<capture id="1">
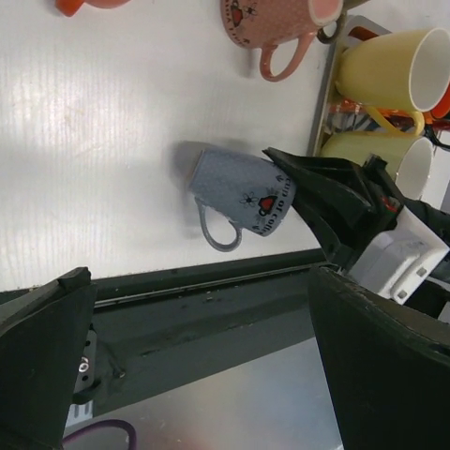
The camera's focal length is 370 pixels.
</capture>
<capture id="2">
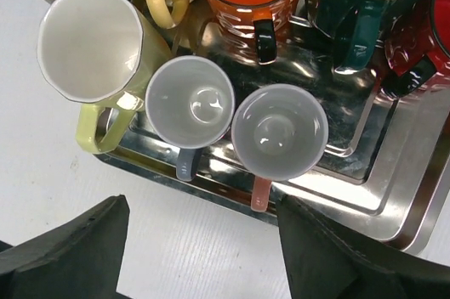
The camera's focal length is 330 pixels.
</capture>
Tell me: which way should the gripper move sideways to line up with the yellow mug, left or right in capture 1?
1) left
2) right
2
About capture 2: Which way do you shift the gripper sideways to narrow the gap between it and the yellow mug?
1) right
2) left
2
